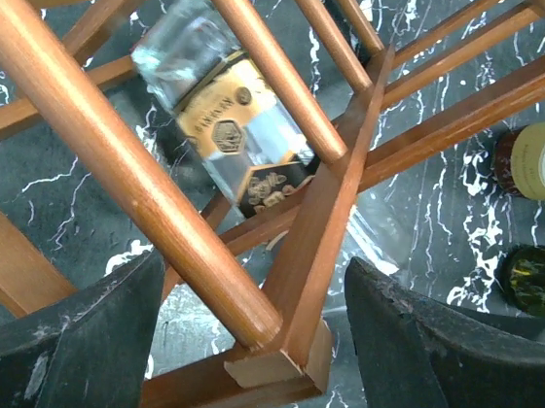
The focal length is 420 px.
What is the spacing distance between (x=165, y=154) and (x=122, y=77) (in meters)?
0.065

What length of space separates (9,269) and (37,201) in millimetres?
178

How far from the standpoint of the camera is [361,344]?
12.4 centimetres

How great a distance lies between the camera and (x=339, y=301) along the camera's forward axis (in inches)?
14.70

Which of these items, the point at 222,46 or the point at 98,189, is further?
the point at 98,189

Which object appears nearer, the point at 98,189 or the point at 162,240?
the point at 162,240

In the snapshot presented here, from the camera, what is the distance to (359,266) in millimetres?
130

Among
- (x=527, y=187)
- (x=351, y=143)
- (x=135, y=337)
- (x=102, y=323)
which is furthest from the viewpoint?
(x=527, y=187)

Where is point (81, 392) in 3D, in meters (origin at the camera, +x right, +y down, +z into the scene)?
(-0.037, 0.037, 0.079)

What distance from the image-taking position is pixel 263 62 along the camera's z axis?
16.6 cm

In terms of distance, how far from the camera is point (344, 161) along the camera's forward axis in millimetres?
182

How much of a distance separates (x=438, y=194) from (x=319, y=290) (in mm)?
321

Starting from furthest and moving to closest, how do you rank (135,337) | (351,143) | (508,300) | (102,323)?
(508,300)
(351,143)
(135,337)
(102,323)

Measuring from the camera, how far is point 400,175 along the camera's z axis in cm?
39.0

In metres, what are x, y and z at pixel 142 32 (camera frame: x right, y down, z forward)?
(-0.093, -0.123, 0.299)

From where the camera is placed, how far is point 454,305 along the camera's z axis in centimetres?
41.7

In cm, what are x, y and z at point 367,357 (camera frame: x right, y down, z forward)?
(2.6, 4.3, 11.8)

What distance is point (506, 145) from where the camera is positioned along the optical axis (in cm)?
41.6

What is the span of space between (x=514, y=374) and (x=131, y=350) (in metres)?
0.091

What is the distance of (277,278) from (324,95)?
0.255 m

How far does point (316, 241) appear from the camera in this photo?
5.40 inches

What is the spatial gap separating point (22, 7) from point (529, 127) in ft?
1.428

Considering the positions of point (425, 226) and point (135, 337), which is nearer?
point (135, 337)
